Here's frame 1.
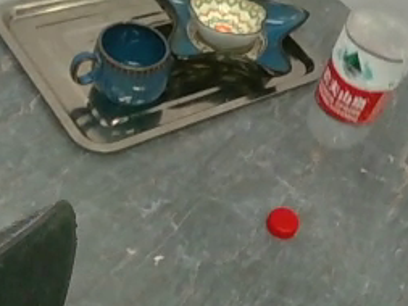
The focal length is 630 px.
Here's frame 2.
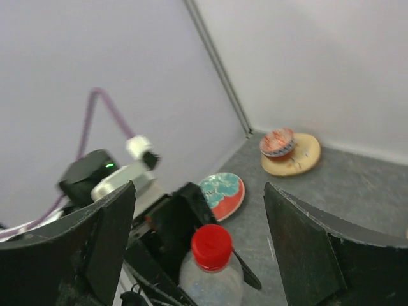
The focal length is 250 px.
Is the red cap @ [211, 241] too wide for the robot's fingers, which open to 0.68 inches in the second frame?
Yes.
